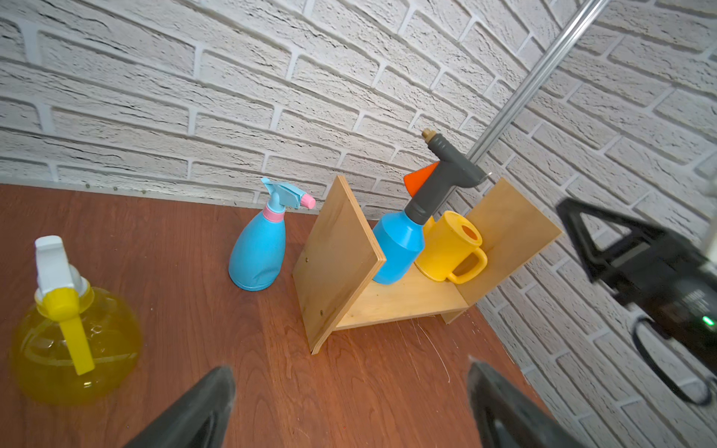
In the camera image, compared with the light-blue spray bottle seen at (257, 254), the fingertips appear lower.
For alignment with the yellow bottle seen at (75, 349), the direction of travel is left.
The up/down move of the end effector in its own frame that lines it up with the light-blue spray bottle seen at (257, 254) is 12 centimetres down.
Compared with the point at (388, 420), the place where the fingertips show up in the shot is higher.
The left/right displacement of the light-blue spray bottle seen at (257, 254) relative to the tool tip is 14 centimetres to the left.
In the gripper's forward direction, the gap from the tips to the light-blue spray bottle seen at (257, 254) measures 27 centimetres.
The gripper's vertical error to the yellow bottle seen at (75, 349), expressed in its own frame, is 6 centimetres down.
